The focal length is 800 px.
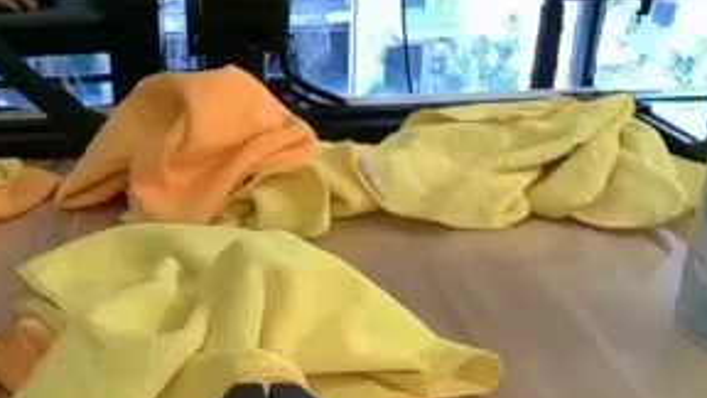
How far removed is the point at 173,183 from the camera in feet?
1.76

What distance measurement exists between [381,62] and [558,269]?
3.36m

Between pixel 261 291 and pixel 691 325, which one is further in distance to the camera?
pixel 691 325

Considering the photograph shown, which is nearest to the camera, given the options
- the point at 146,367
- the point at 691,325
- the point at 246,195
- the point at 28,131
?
the point at 146,367

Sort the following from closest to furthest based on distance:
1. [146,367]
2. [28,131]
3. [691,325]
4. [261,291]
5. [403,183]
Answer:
1. [146,367]
2. [261,291]
3. [691,325]
4. [403,183]
5. [28,131]

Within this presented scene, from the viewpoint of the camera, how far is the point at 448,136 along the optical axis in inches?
25.66

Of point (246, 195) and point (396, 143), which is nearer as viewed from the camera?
point (246, 195)

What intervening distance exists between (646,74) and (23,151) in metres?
3.27

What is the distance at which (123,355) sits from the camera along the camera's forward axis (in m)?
0.31

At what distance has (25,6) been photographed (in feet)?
3.71

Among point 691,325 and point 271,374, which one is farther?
point 691,325

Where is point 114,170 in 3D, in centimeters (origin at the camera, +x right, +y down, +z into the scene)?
(-17.9, -2.2, 58.3)

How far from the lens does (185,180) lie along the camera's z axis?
0.54 meters

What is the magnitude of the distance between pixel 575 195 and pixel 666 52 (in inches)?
126.46

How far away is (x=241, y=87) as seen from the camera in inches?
22.30

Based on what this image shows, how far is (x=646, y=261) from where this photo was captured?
55.2 centimetres

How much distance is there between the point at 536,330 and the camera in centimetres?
46.2

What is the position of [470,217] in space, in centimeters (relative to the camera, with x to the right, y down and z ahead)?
(7.9, 1.4, 59.0)

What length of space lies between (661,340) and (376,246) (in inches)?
7.21

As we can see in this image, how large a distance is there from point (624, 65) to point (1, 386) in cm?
350.0

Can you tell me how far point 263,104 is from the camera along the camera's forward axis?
573mm

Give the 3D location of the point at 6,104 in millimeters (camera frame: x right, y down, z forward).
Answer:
(-401, -112, 886)

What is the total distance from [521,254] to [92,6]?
825 millimetres
